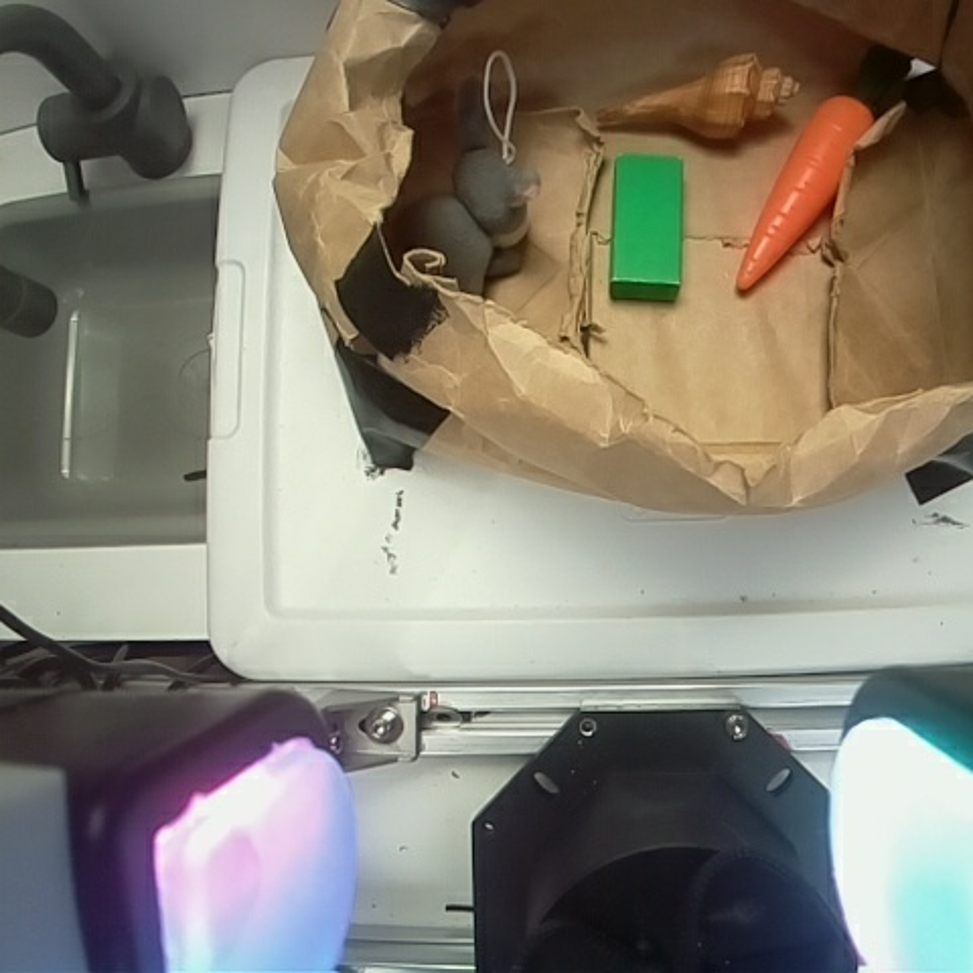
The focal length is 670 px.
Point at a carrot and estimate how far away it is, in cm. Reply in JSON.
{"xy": [805, 187], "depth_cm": 27.5}
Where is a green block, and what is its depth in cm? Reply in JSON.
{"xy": [643, 254], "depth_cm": 27.9}
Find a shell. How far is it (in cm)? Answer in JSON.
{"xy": [736, 92], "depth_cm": 27.1}
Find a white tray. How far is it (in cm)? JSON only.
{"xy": [440, 572], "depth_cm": 29.1}
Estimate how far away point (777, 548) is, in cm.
28.7
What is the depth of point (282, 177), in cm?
20.8
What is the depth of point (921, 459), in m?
0.18
